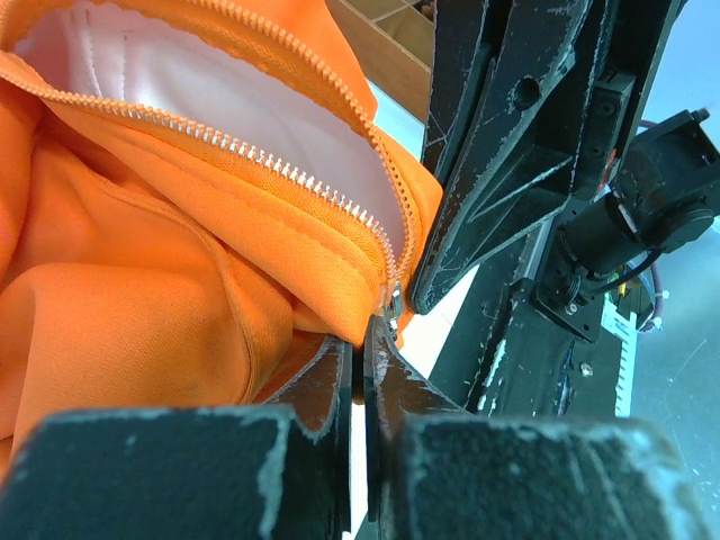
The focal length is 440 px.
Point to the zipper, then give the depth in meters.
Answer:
(281, 163), 0.112 meters

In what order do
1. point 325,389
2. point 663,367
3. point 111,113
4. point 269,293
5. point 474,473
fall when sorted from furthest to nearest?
point 663,367 → point 269,293 → point 111,113 → point 325,389 → point 474,473

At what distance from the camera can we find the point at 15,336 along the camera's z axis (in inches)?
5.17

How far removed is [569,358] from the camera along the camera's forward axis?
1.187 ft

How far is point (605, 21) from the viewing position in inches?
4.76

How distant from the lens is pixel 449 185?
0.475 feet

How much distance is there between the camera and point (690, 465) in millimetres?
355

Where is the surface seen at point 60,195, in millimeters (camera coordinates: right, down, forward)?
(-100, -24, 142)

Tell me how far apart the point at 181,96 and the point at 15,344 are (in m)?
0.091

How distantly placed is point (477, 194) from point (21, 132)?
14.4 centimetres

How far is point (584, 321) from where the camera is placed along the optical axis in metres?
0.387

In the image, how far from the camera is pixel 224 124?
0.423 ft

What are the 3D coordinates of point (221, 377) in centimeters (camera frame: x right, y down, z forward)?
(-4.5, 3.4, 13.6)

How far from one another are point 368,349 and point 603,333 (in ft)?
1.172

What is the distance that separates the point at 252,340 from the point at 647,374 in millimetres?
397

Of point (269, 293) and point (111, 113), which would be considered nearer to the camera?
point (111, 113)

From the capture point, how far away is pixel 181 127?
0.109 metres

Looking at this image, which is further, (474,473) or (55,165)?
(55,165)
